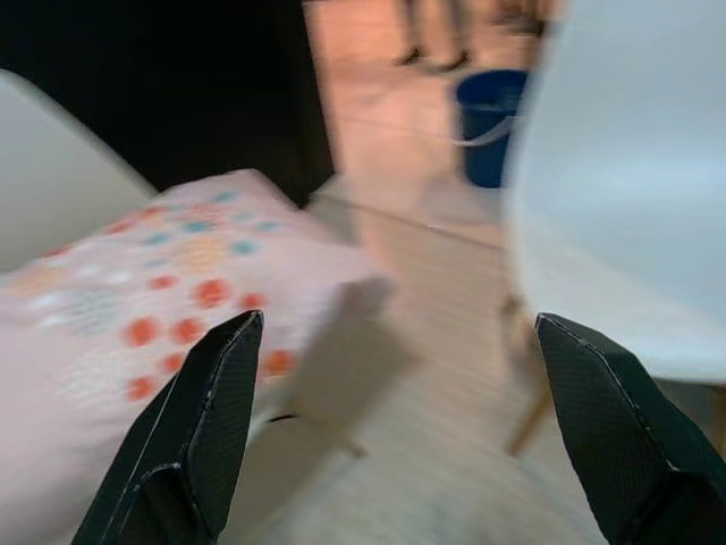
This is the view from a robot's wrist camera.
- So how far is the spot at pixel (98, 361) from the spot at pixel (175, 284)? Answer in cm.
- 10.5 cm
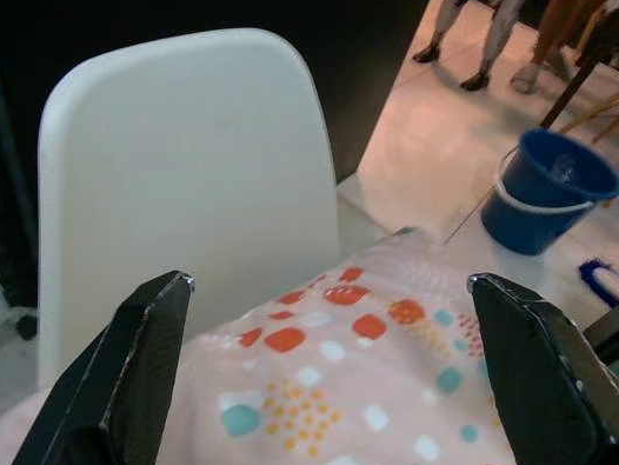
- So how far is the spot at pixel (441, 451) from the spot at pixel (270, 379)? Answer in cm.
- 13.5 cm
